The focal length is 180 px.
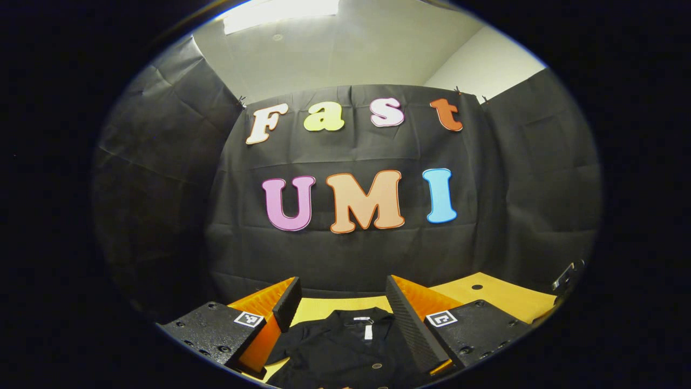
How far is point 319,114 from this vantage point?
0.86 m

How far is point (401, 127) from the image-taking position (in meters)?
0.75

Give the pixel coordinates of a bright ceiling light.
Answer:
(280, 8)

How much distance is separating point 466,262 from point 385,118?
0.89 meters

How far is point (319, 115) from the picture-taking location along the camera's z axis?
0.86 m

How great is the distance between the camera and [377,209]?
71.7 cm

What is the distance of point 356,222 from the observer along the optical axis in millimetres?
721

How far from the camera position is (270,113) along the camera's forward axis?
3.022ft

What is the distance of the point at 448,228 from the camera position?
25.22 inches

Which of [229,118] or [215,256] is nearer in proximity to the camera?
[215,256]

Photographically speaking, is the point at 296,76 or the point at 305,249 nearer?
the point at 305,249

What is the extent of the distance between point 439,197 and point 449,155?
0.24 metres

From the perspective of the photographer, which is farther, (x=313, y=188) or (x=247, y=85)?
(x=247, y=85)

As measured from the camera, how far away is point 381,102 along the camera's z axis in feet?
2.62

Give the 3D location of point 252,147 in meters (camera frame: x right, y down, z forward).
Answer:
(-0.555, -0.332, 0.877)

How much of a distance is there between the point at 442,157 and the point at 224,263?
4.219ft

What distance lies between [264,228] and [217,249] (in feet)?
1.16

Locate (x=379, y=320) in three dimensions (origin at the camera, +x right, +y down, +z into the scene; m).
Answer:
(0.104, 0.432, 0.388)
